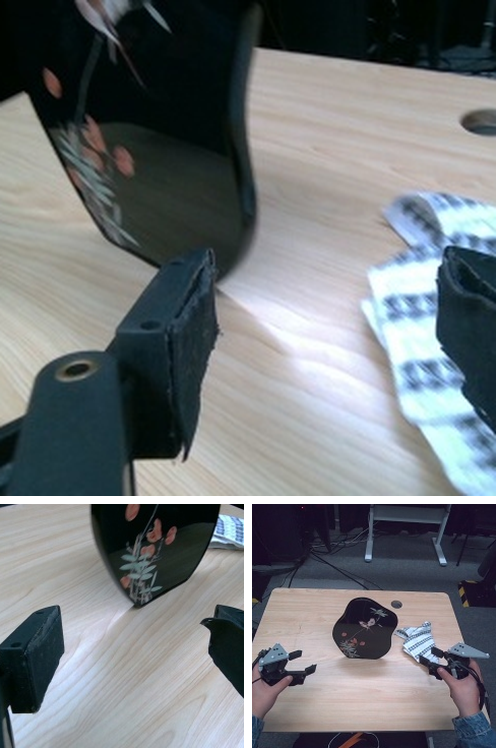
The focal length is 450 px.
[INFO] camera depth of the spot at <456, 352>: 89 mm
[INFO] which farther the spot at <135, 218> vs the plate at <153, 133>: The spot at <135, 218>
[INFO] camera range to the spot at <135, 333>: 70 mm
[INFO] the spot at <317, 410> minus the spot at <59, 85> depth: -47 mm
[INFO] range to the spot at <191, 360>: 80 mm
